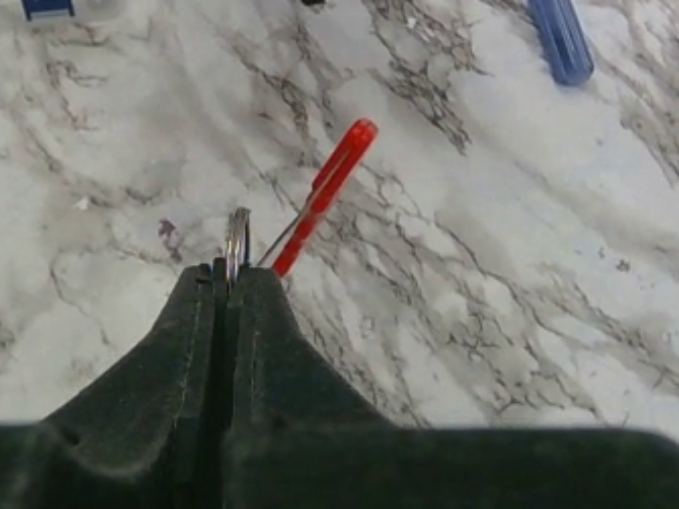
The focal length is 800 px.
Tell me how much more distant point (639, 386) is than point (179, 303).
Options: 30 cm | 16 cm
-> 30 cm
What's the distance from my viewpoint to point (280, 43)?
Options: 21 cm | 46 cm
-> 46 cm
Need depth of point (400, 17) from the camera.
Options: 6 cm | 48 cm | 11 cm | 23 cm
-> 48 cm
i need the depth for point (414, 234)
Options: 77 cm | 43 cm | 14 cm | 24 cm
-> 43 cm
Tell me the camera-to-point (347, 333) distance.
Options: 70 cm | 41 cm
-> 41 cm
